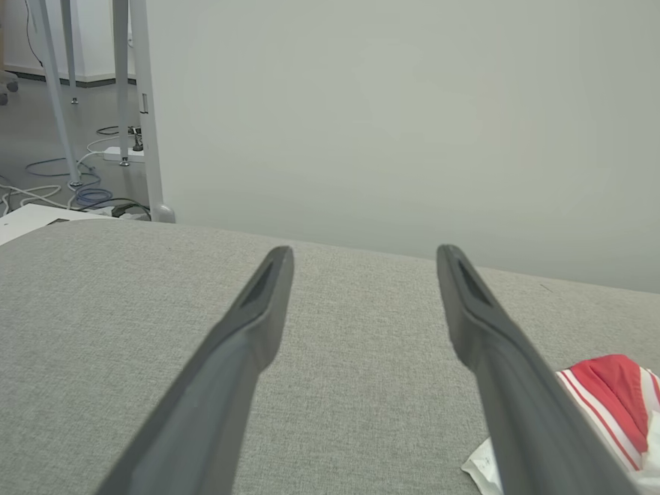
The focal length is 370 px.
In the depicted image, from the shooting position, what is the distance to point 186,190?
2.374ft

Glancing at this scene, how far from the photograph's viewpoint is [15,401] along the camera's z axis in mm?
238

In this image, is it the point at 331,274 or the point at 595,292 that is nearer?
the point at 331,274

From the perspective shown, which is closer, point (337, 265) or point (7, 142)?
point (337, 265)

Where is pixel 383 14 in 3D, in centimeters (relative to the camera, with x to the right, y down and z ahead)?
(7.8, -34.3, 51.7)

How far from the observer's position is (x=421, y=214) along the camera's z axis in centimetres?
67.2

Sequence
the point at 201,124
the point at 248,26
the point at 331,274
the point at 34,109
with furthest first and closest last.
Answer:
1. the point at 34,109
2. the point at 201,124
3. the point at 248,26
4. the point at 331,274

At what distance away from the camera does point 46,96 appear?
227.8 cm

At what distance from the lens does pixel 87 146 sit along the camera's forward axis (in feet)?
5.441

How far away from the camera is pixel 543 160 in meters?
0.586

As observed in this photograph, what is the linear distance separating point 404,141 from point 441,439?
18.93 inches

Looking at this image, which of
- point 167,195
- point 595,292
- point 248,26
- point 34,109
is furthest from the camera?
point 34,109

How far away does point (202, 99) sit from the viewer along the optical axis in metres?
0.625

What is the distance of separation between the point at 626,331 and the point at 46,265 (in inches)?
23.58

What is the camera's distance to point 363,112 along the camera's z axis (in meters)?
0.594

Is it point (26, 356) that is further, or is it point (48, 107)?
point (48, 107)

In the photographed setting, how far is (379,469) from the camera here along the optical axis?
0.225 m

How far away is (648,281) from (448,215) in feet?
1.384

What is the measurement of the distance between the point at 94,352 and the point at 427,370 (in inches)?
9.92

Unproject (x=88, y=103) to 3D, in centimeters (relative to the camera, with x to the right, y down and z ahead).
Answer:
(-150.2, -90.2, 228.3)

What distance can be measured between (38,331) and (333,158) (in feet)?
1.567

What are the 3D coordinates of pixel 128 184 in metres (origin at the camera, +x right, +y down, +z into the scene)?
(-0.748, -0.235, 1.383)

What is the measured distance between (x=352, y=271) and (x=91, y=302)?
248 millimetres
